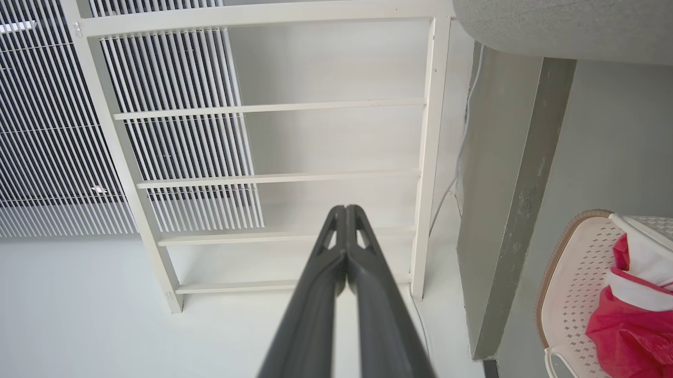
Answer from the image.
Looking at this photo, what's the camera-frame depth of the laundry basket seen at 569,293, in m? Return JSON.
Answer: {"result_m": 0.454}
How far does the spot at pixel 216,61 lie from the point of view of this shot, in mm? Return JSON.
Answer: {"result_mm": 724}
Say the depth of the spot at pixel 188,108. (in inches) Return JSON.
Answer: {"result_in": 30.4}
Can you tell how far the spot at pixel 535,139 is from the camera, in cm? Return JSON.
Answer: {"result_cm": 58.9}
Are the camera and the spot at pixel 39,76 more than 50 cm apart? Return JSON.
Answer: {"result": true}
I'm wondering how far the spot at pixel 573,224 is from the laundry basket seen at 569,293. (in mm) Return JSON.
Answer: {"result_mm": 137}
